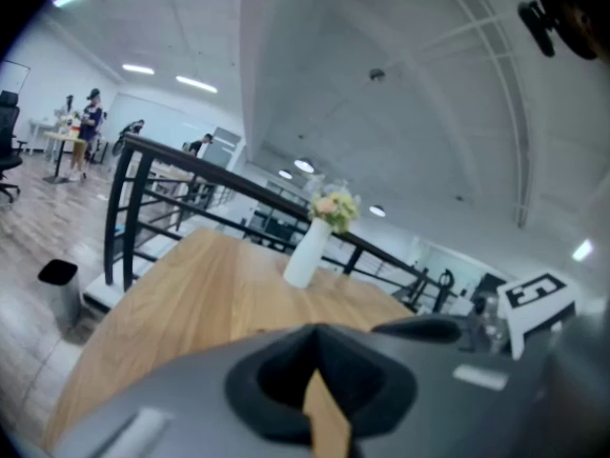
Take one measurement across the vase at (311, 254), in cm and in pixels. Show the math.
Actual span ≈ 8.3 cm
Edges: (297, 248), (320, 258)
Span in pixels = √((320 - 297)² + (258 - 248)²) = 25 px
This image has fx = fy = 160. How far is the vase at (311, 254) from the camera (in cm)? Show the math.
Depth = focal length × actual span / span in pixels = 160 × 8.3 / 25 = 53.1 cm
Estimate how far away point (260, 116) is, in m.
2.445
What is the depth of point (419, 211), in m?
4.979
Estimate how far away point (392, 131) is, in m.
2.677
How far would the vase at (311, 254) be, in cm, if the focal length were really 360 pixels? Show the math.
Depth = focal length × actual span / span in pixels = 360 × 8.3 / 25 = 119.5 cm
